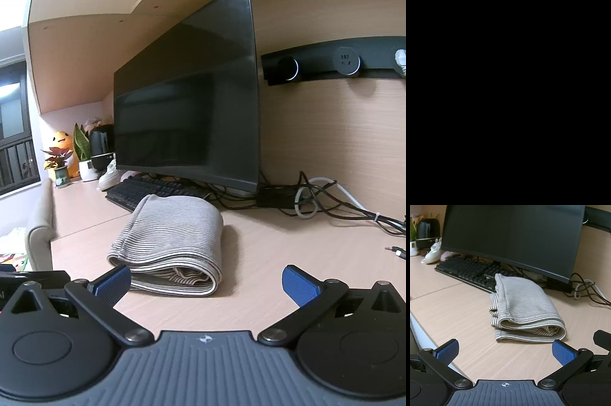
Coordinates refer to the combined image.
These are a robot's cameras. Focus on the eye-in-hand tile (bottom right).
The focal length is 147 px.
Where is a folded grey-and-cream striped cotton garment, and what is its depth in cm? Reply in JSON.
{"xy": [524, 309], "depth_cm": 32.7}
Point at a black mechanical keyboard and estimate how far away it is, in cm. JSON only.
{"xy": [469, 272], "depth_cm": 57.7}
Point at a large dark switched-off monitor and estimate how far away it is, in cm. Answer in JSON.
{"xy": [514, 225], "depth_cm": 46.7}
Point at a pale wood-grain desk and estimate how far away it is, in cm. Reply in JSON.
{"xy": [469, 317], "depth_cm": 37.8}
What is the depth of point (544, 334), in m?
0.316
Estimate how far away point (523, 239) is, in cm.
46.4
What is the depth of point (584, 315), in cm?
43.6
